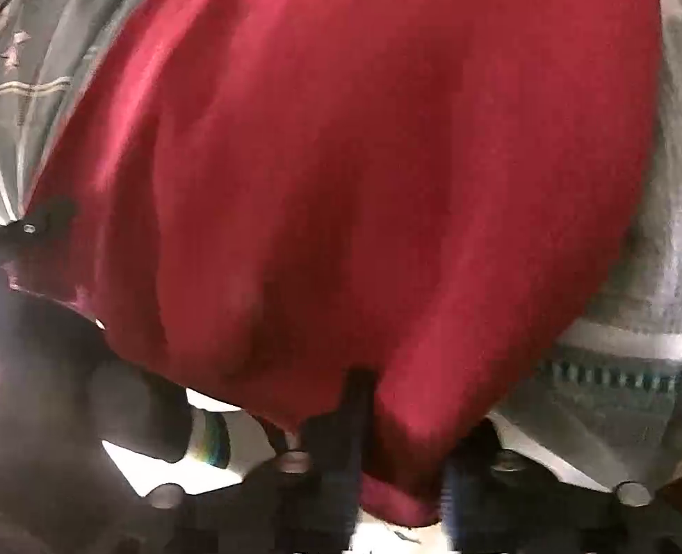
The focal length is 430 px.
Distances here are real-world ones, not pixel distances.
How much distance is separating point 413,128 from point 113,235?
132 millimetres

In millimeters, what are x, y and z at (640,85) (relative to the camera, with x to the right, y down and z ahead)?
(57, -38, 62)

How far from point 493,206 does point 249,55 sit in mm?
98

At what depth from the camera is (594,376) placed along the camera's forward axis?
0.078 metres

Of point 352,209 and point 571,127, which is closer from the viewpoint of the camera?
point 571,127

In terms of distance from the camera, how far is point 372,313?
0.359ft

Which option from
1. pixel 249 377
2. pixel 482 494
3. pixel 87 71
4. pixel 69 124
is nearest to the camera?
pixel 482 494

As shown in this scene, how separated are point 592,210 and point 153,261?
6.01 inches

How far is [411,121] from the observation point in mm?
96

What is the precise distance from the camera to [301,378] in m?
0.127

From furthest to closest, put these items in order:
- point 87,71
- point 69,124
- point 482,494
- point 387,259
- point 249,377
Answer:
point 87,71
point 69,124
point 249,377
point 387,259
point 482,494

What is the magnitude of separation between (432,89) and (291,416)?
104 mm

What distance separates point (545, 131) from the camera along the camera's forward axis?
0.236 ft

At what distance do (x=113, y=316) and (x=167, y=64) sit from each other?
108mm

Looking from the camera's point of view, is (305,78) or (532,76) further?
(305,78)

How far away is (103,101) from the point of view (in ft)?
0.779

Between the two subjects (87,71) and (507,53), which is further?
(87,71)

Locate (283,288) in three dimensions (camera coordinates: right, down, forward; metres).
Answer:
(-0.016, 0.003, 0.120)

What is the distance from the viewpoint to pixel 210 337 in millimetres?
137

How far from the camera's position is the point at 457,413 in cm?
8.3

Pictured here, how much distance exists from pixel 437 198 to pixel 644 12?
6.6cm

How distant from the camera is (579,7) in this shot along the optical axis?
6.7 centimetres

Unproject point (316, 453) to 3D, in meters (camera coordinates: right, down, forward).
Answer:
(-0.006, 0.037, 0.084)
